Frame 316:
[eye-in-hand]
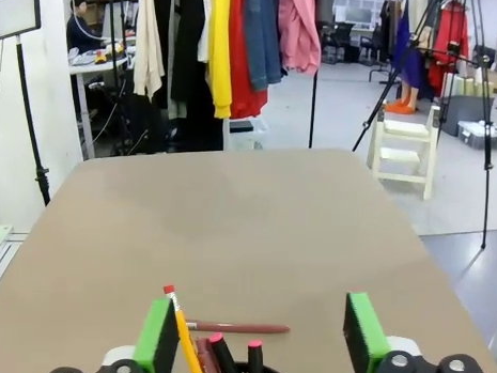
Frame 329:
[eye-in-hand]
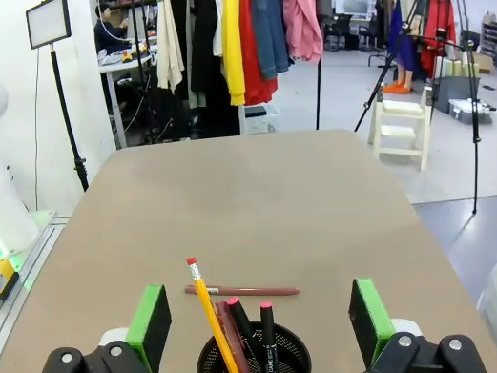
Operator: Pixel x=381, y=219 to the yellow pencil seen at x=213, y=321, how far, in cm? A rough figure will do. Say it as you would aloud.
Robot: Thirty-six centimetres
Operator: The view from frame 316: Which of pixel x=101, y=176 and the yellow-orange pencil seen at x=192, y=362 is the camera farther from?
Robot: Pixel x=101, y=176
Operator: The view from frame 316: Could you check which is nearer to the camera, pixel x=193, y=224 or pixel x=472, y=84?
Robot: Pixel x=193, y=224
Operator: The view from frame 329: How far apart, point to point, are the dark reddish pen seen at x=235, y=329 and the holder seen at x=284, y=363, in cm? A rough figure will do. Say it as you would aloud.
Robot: Six centimetres
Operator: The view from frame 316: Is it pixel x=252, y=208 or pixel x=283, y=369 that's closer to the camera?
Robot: Pixel x=283, y=369
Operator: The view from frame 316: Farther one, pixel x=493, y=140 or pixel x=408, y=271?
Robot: Pixel x=493, y=140
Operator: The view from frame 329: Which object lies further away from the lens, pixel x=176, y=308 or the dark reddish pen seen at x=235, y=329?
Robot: Pixel x=176, y=308
